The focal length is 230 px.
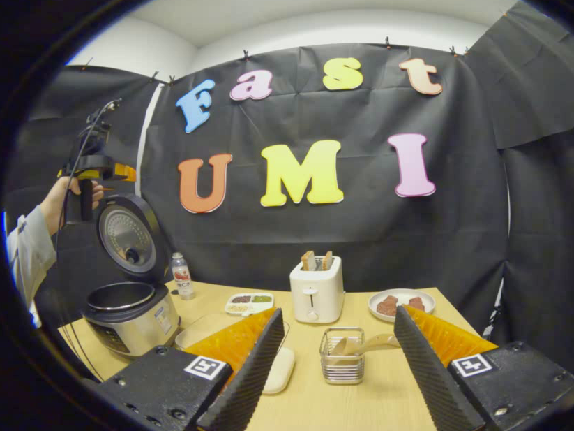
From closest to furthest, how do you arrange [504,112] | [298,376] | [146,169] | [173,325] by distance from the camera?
[298,376] < [173,325] < [504,112] < [146,169]

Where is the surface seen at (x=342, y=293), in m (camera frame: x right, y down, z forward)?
(0.161, 0.269, 0.623)

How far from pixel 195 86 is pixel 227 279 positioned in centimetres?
114.4

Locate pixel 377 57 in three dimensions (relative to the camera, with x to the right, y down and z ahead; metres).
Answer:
(0.411, -0.967, 0.834)

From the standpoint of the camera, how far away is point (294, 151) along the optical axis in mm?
932

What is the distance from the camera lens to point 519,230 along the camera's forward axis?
525mm

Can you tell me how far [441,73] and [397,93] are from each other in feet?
1.107

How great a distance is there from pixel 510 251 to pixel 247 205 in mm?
1193

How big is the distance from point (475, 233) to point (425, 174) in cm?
35.9

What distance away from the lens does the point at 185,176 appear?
38.87 inches

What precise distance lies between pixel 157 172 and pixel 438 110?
1.369 metres

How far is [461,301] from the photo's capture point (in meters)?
0.692

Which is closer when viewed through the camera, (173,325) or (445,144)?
(173,325)

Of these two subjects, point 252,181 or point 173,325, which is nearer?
point 173,325

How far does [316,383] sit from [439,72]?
4.764 feet

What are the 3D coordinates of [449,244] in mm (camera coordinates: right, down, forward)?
(641, 128, 715)

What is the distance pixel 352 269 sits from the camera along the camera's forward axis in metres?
0.837

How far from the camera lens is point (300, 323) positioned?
21.44 inches

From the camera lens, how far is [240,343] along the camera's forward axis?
0.099 meters

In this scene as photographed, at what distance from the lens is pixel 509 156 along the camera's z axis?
55.0 cm

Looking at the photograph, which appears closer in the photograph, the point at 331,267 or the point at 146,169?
the point at 331,267

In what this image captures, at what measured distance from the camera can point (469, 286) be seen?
678mm

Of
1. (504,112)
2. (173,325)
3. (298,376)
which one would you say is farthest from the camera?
(504,112)
